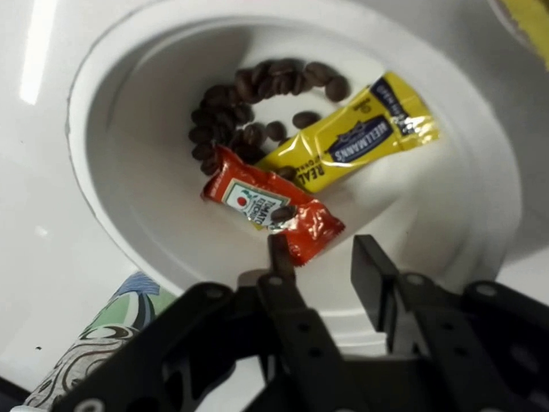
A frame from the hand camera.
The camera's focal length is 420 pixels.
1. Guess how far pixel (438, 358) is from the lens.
Around 0.089 m.
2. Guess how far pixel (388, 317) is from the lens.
Around 0.135 m.
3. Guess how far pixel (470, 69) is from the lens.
Around 0.150 m.
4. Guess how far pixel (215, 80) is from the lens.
Around 0.169 m.
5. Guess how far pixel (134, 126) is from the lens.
Around 0.164 m.
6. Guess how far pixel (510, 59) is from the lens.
Around 0.145 m.
